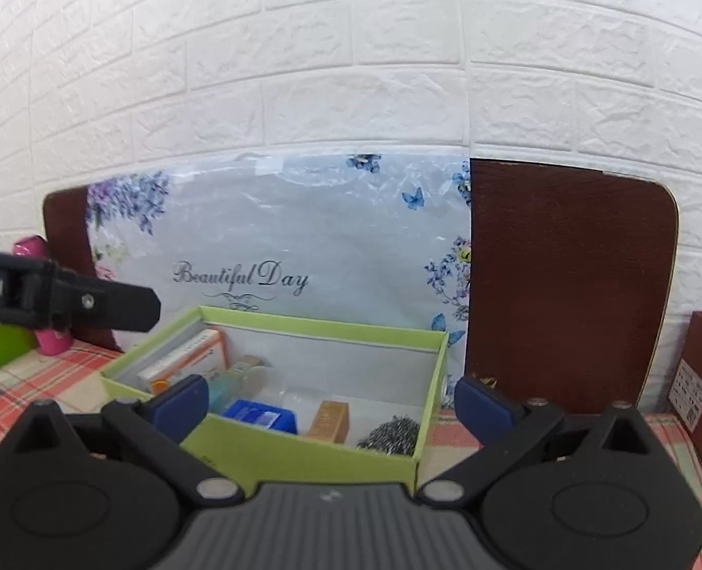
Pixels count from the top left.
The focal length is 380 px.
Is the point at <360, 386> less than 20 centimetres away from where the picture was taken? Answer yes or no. no
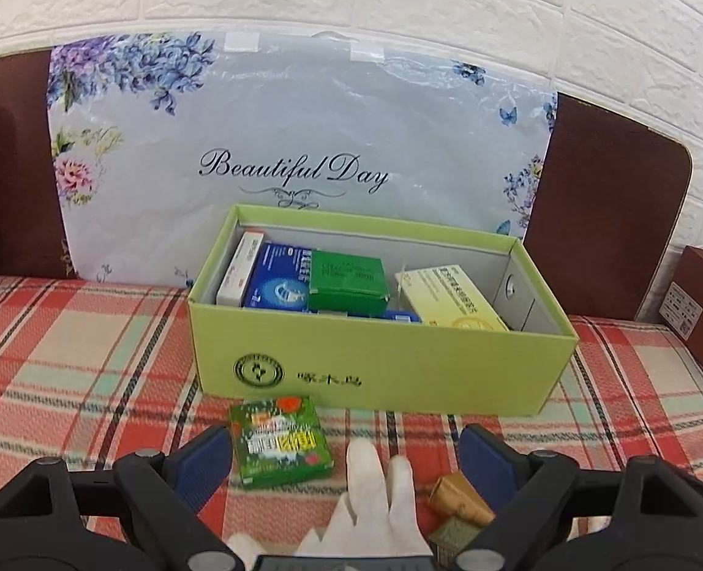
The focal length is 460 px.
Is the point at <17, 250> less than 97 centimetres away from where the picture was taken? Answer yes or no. yes
